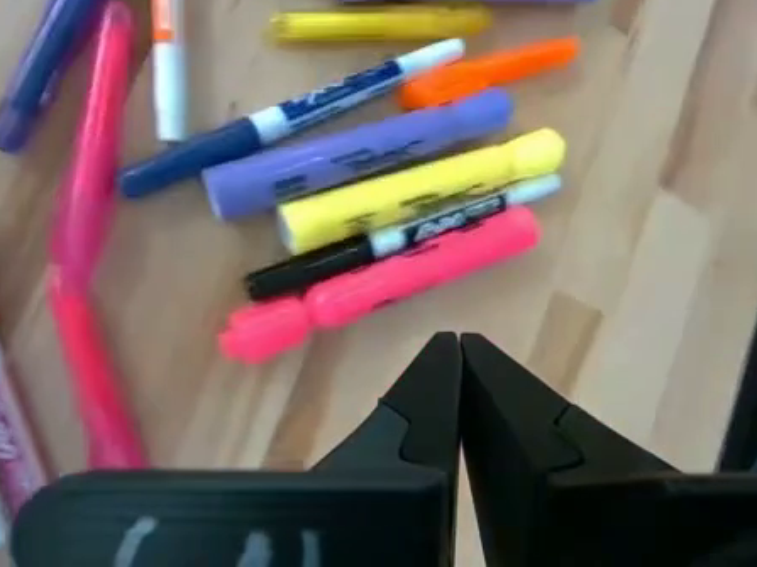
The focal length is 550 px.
**What is the direct line distance between the yellow highlighter seen at (x=356, y=209) and the pink Sharpie highlighter seen at (x=270, y=327)? Use centimeters. Don't use digits.**
Five centimetres

**How wide is the yellow highlighter seen at (x=356, y=209) from the gripper's point of view? Use centimeters. Don't use digits.**
Two centimetres

